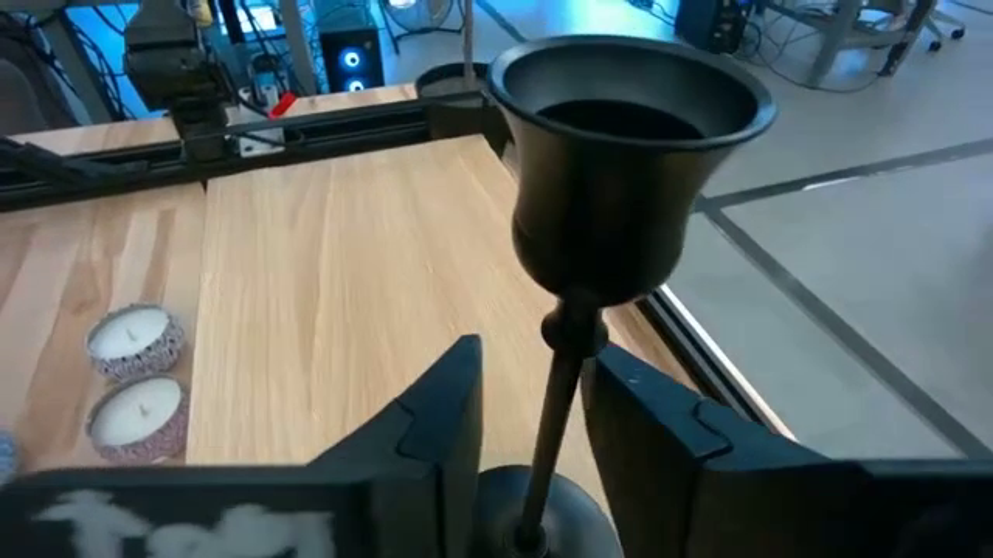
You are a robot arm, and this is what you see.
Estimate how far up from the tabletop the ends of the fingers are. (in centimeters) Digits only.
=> 10.2
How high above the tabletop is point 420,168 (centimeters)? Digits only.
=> 0.0
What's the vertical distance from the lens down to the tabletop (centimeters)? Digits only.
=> 19.1
